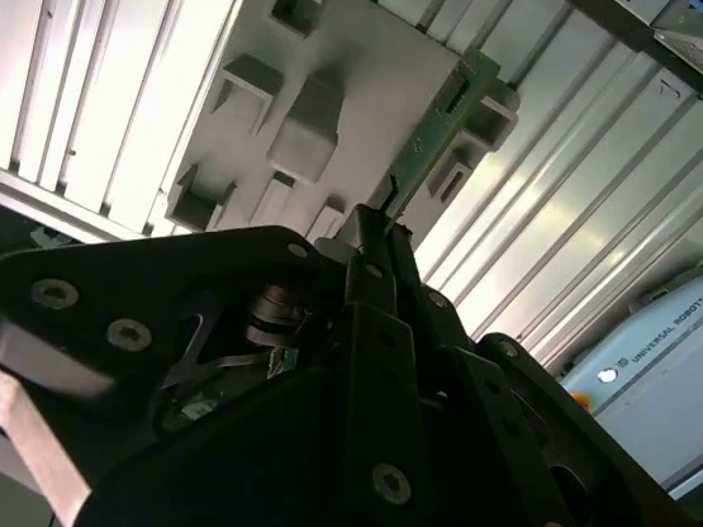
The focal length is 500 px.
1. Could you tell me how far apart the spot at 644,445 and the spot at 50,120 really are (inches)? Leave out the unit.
25.1
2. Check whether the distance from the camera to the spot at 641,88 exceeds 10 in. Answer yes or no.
Yes
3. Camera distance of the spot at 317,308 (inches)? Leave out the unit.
4.5
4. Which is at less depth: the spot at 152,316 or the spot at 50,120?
spot at 152,316
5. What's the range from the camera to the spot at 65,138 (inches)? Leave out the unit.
15.9
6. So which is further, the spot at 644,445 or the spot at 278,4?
spot at 644,445
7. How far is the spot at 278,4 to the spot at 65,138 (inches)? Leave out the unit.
8.6
